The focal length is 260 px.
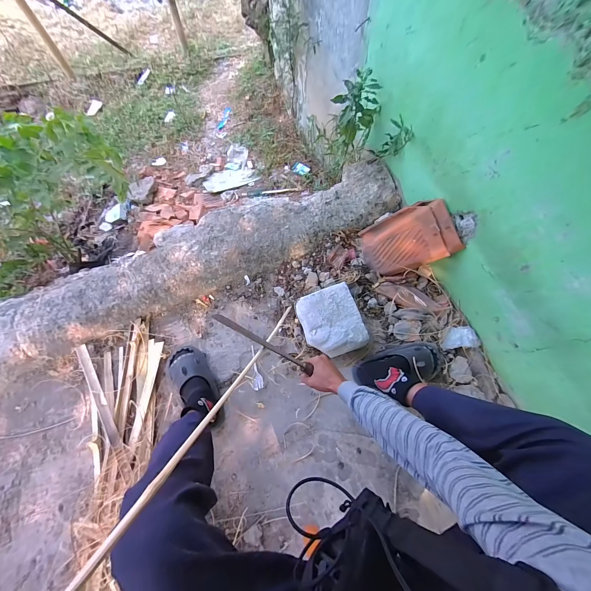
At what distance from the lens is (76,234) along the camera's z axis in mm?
1656

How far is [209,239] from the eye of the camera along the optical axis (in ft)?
3.376

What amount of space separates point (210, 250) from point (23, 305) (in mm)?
683

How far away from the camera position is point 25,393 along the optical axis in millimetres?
897

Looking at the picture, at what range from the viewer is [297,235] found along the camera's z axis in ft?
3.484

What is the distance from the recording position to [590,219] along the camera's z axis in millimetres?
523

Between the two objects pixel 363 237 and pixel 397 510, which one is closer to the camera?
pixel 397 510

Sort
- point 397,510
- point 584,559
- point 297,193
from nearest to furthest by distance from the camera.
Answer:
point 584,559 → point 397,510 → point 297,193

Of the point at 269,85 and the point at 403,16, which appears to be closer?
the point at 403,16

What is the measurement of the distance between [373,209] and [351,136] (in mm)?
297

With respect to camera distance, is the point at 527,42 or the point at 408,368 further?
the point at 408,368

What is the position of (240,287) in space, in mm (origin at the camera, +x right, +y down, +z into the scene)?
(-221, -33, 1047)

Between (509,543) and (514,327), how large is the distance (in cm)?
68.4

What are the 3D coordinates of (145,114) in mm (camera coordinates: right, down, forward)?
(-1253, -1516, 2201)

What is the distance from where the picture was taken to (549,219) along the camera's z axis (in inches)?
23.35

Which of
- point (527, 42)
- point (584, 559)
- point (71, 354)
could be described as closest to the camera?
point (584, 559)

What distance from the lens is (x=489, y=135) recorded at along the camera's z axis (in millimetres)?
674

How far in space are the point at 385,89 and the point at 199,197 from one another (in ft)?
3.961

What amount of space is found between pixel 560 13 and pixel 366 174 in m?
0.631

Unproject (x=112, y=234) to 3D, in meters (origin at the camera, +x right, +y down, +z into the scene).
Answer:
(-1.133, -0.376, 1.625)

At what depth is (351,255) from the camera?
1.071m

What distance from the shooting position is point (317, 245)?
3.536 ft

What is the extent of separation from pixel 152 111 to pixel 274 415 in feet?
8.615
